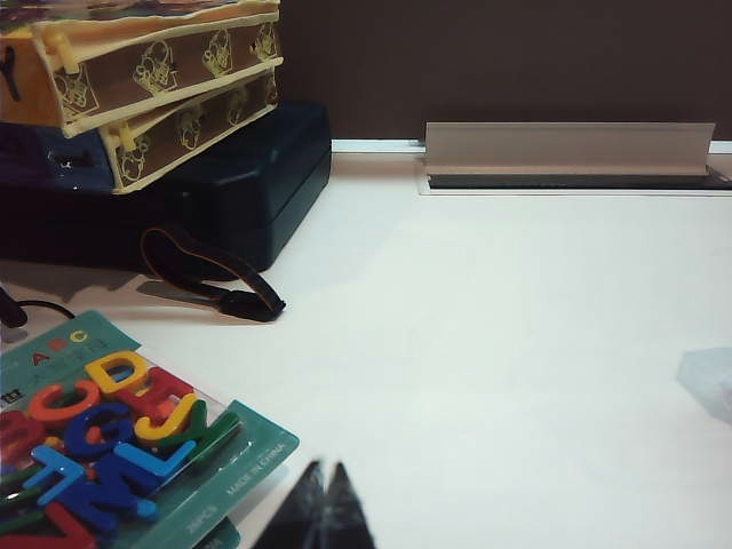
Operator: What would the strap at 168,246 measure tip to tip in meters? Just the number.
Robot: 0.120
